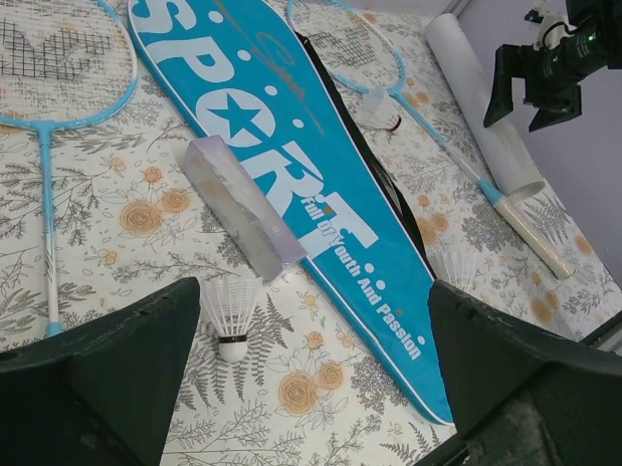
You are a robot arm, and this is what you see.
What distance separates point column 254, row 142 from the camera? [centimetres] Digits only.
49.1

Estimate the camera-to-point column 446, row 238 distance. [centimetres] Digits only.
56.7

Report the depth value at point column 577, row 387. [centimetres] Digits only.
6.3

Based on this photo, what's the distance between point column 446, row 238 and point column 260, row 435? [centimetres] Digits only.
36.9

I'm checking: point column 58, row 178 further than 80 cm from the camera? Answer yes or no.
No

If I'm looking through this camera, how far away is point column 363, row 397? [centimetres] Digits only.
40.8

